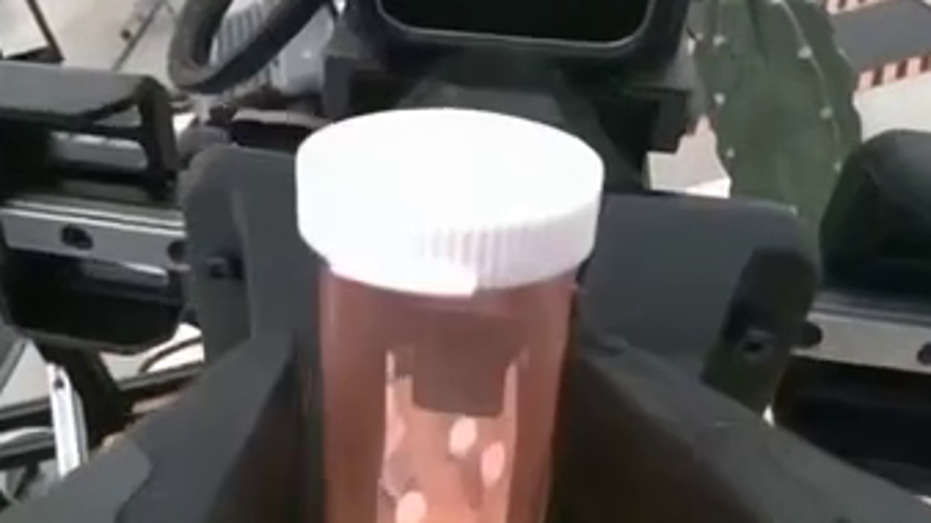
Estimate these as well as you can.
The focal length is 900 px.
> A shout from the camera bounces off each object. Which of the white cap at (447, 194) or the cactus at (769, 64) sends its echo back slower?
the cactus
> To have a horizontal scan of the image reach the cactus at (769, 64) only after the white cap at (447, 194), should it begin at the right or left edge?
left
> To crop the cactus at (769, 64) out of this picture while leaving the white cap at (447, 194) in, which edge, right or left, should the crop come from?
right
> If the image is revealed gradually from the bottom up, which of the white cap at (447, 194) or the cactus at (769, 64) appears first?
the white cap
